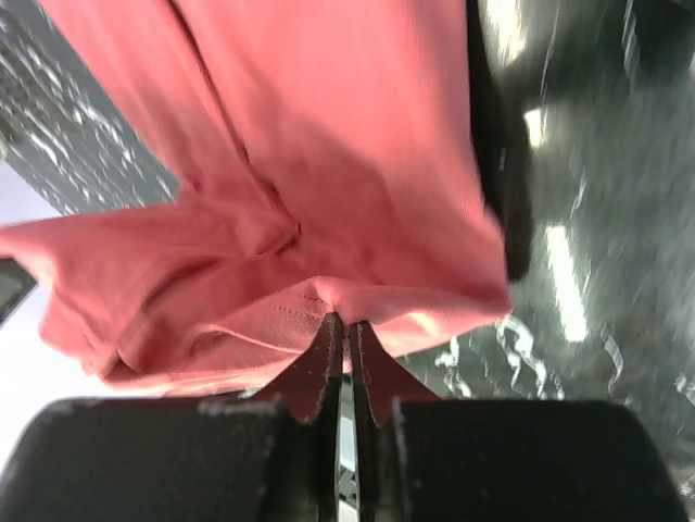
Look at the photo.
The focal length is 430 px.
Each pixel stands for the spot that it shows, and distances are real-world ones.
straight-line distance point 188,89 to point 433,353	9 inches.
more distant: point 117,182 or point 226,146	Point 117,182.
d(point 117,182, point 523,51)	16 inches.
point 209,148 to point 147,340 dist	4 inches.
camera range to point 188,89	8 inches.
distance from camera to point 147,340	8 inches.
